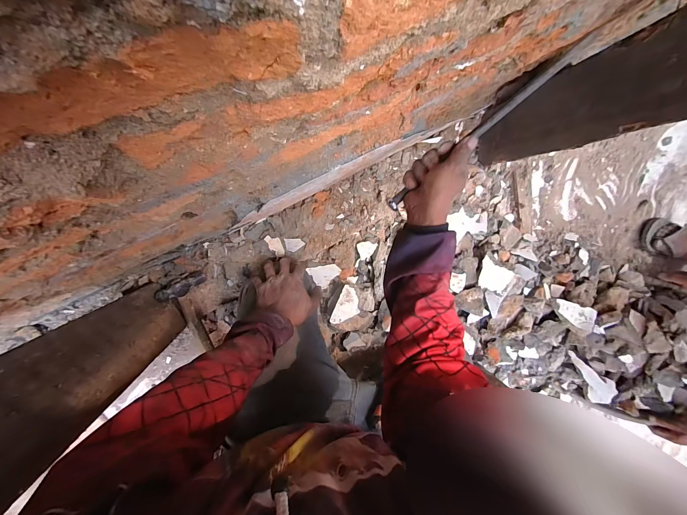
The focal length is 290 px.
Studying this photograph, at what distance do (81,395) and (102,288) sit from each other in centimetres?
31.5

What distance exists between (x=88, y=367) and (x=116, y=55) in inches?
17.10

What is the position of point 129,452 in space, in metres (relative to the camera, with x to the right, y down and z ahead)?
(-0.199, 0.182, 0.269)

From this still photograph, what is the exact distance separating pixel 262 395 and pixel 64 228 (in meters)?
0.41

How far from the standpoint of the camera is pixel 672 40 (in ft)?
1.01

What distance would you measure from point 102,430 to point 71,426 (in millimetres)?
53

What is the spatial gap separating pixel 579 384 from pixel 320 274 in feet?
2.68

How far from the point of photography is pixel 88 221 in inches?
7.61

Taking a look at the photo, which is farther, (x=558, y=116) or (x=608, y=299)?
(x=608, y=299)

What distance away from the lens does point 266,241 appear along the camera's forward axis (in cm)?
62.4

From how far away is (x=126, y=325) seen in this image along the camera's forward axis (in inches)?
18.00

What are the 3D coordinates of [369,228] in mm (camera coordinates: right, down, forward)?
(63, -68, 694)

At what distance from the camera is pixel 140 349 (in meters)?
0.45

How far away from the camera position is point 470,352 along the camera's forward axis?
736 millimetres

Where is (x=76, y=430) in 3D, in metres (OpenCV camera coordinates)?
(-0.291, 0.189, 0.316)

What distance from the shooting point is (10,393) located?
0.905 feet

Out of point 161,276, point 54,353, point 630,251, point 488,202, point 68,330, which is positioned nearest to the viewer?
point 54,353

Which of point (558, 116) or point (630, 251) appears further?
point (630, 251)

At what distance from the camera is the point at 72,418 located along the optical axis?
315 millimetres

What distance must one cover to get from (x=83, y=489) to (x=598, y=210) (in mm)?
1159

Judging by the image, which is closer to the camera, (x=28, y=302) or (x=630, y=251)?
(x=28, y=302)

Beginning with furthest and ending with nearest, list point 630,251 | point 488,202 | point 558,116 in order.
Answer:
point 630,251
point 488,202
point 558,116

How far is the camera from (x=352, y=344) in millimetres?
749
